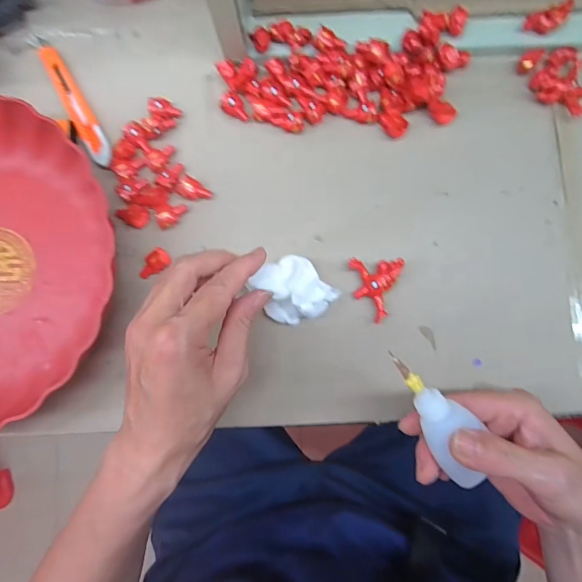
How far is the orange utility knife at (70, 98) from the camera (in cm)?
34.8
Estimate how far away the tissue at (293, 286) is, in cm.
30.5
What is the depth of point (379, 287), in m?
0.30
